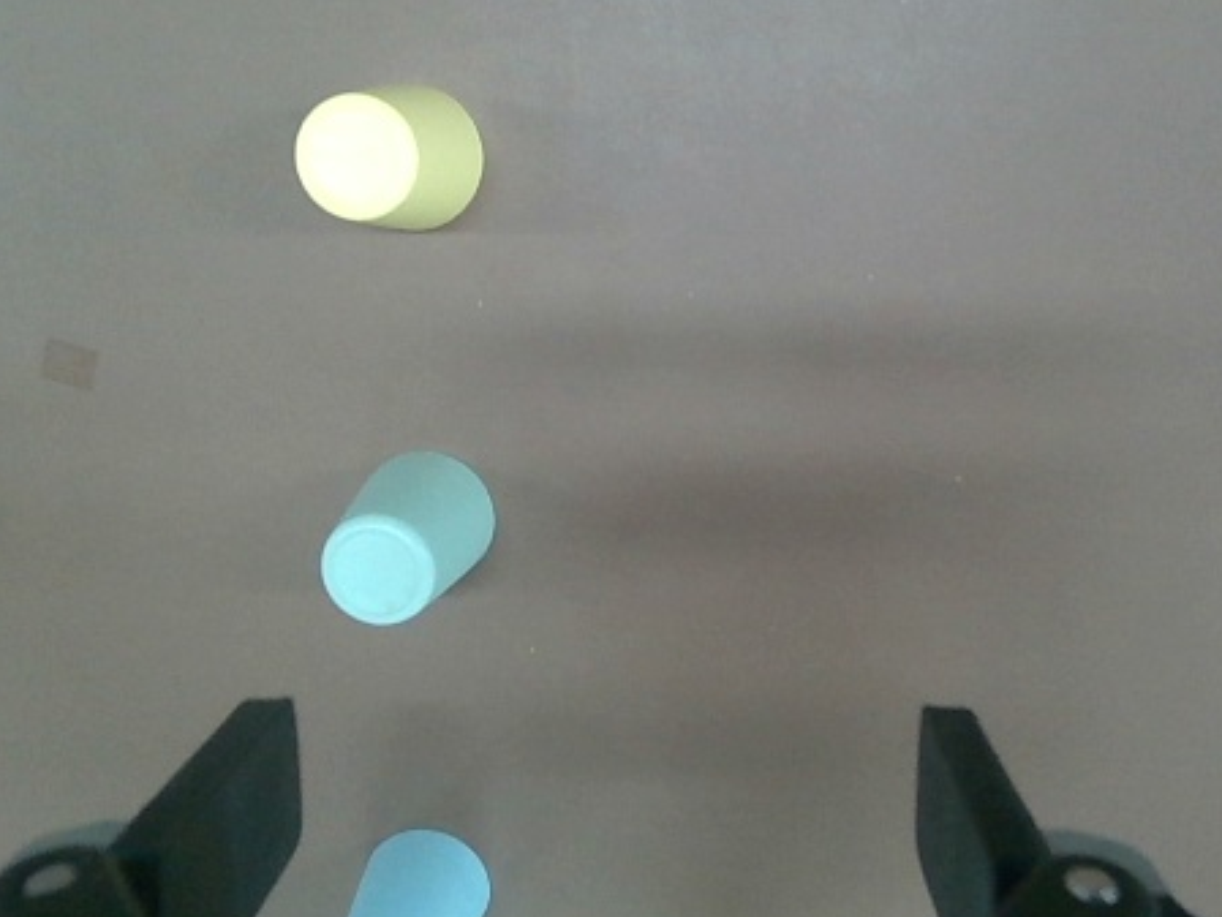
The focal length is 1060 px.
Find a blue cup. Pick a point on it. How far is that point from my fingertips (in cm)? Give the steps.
Where the fingertips would meet: pixel (620, 730), depth ≈ 16.4 cm
Blue cup: pixel (420, 521), depth ≈ 50.6 cm
Forward = object depth − fingertip depth = 50.6 − 16.4 = 34.2 cm
Right of the fingertips ≈ -11.9 cm
Down from the fingertips ≈ 2.4 cm
Total distance = √(forward² + right² + down²) = √(34.2² + (-11.9)² + 2.4²) = 36.3 cm
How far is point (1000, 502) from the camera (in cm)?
56.6
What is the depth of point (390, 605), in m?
0.50
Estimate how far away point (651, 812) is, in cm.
60.9
